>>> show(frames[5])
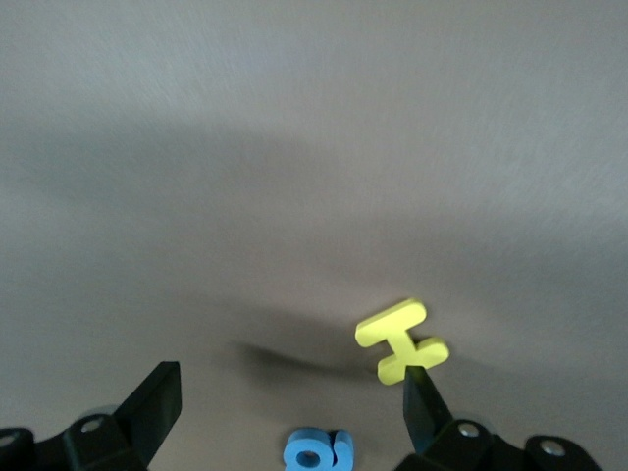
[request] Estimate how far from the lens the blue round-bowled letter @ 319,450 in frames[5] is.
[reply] 7.0 inches
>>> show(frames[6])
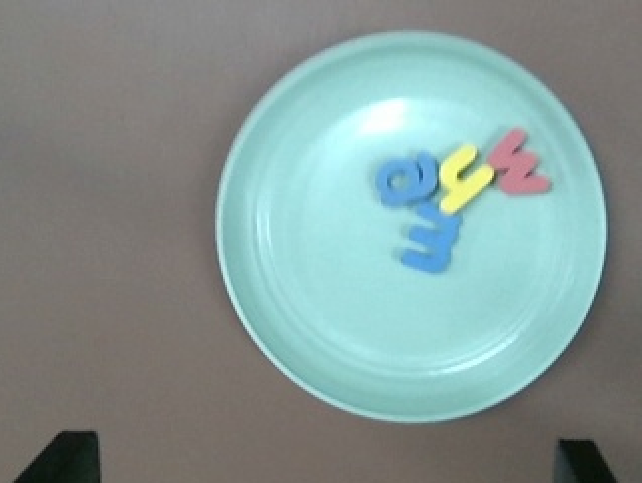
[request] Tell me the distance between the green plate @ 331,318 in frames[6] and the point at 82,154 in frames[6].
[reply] 6.6 inches
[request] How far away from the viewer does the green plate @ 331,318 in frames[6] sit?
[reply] 16.8 inches
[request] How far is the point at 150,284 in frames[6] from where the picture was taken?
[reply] 17.6 inches
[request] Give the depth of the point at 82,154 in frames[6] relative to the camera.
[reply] 17.5 inches
